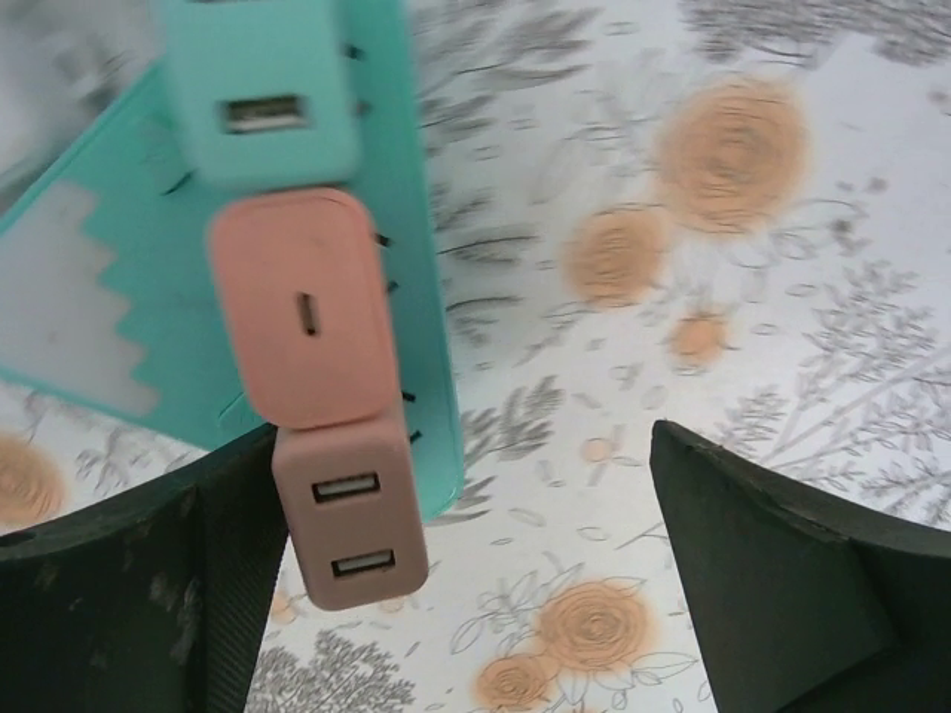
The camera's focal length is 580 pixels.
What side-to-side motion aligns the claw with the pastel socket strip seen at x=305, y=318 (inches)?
Just about 1 in left.

